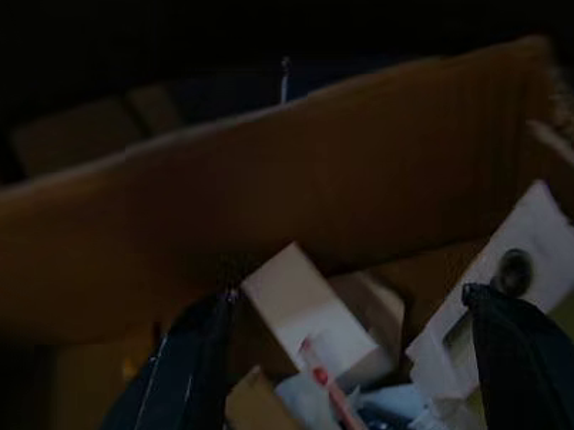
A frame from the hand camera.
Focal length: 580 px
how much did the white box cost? I can't tell its price from the photo.
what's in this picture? A dim view into a cardboard box holding a white box, a white card-like item with a dark round spot and other small items, with dark gripper fingers at the lower edge.
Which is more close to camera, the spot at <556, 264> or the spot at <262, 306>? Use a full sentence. Comparing how far the spot at <556, 264> and the spot at <262, 306> are from the camera, the nearer is the spot at <556, 264>.
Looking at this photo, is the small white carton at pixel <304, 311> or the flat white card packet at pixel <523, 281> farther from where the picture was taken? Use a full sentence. Between the small white carton at pixel <304, 311> and the flat white card packet at pixel <523, 281>, the one lying at greater depth is the small white carton.
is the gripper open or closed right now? It's open, with the two dark fingers well apart.
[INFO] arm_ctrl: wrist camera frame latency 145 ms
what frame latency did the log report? 145 ms
